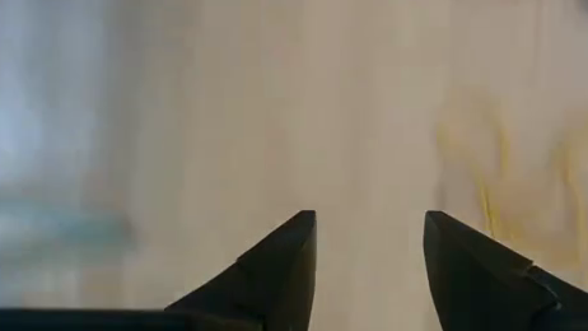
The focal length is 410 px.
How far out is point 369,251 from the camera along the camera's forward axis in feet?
0.818

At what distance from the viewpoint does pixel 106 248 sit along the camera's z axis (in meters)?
0.345

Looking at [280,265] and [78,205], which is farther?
[78,205]

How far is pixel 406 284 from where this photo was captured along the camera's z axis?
23.9 centimetres

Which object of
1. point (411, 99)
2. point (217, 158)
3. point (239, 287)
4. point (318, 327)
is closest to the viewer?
point (239, 287)

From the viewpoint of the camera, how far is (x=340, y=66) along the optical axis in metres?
0.260

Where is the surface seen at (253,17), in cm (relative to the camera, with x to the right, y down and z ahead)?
(-2.7, -10.4, 28.9)

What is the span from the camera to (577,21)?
0.201 meters

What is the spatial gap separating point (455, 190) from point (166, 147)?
21.1 centimetres

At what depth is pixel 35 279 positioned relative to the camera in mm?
383

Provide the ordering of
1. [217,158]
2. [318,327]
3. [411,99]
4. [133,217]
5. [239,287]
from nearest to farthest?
[239,287] → [411,99] → [318,327] → [217,158] → [133,217]

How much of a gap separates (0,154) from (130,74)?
0.171 meters

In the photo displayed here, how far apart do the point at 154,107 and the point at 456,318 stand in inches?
11.49

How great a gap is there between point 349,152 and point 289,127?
0.045 metres

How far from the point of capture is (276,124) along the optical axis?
0.279m

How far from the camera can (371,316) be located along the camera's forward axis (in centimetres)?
24.8

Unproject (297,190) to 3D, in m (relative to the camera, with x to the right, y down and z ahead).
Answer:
(0.003, 0.016, 0.272)

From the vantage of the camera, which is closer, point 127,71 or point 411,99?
point 411,99

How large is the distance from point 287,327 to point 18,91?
1.389ft

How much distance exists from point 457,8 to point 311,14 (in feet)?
0.305

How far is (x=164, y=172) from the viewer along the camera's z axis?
32.1cm

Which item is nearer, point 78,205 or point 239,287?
point 239,287

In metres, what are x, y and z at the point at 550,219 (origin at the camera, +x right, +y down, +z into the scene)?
(0.136, 0.029, 0.206)
